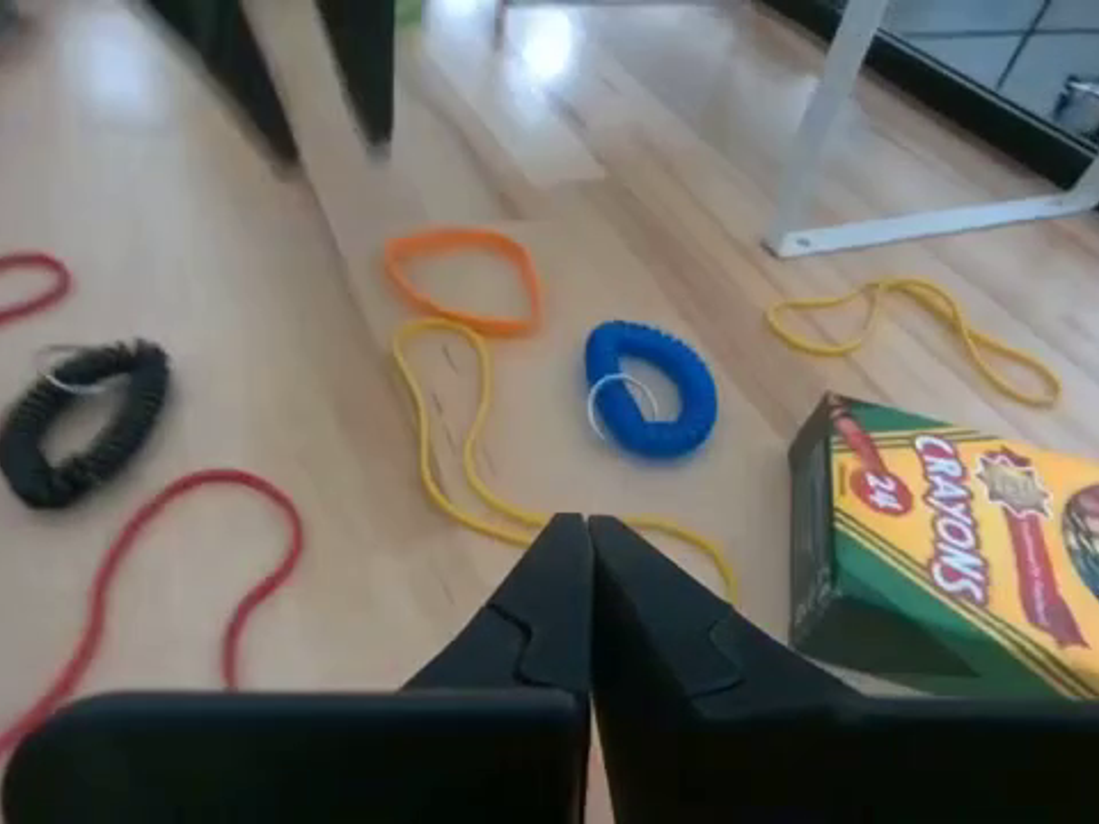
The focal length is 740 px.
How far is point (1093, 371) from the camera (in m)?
0.288
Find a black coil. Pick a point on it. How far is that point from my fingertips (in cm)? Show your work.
Where the fingertips would meet: pixel (596, 544), depth ≈ 10.9 cm
Black coil: pixel (51, 488), depth ≈ 18.7 cm
Forward = object depth - fingertip depth = 18.7 - 10.9 = 7.8 cm
Right of the fingertips ≈ -13.1 cm
Down from the fingertips ≈ -0.1 cm
Straight-line distance = sqrt(forward^2 + right^2 + down^2) = sqrt(7.8^2 + (-13.1)^2 + (-0.1)^2) = 15.2 cm
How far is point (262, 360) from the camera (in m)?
0.236
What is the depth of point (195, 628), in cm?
17.3
